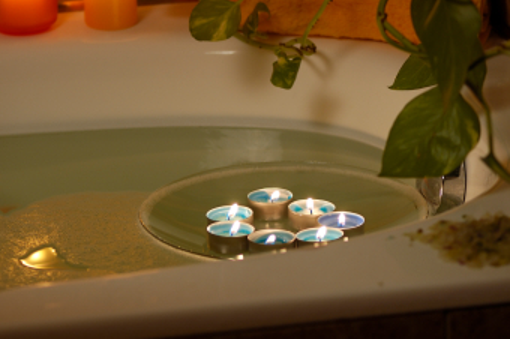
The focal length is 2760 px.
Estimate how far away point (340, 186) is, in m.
2.271
